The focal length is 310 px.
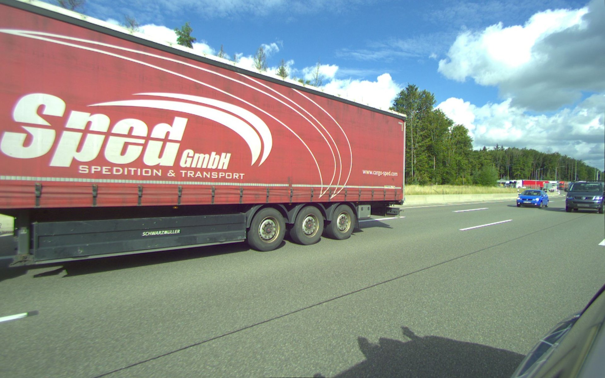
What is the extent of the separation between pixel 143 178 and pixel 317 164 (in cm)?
420

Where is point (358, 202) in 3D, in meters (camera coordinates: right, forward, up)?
(1.97, 10.20, -0.54)

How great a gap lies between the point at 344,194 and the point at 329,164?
97 centimetres

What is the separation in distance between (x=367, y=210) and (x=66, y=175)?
752cm

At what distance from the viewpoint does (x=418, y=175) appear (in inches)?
2997

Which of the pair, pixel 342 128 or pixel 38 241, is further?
pixel 342 128

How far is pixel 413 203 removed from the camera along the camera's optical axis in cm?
2527

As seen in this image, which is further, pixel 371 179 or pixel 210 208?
pixel 371 179

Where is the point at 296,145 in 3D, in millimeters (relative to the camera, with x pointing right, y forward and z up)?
(-37, 7632, 943)

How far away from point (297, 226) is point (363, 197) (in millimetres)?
2242

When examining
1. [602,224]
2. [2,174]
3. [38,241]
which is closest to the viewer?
[2,174]

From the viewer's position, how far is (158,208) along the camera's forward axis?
5.89 metres

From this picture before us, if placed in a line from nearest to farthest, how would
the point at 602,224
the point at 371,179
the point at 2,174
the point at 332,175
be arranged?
the point at 2,174 → the point at 332,175 → the point at 371,179 → the point at 602,224

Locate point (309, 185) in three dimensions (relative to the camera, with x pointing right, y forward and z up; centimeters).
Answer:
(29, 795, 1)

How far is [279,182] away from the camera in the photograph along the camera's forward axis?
23.9 feet

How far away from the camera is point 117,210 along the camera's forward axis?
5.50m

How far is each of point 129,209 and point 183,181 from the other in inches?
40.8

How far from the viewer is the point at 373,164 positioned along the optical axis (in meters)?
9.65

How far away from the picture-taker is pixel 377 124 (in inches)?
385

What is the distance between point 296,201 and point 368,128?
11.3ft

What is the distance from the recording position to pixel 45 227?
5418 millimetres

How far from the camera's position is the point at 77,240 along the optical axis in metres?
4.95

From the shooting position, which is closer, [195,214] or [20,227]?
[20,227]
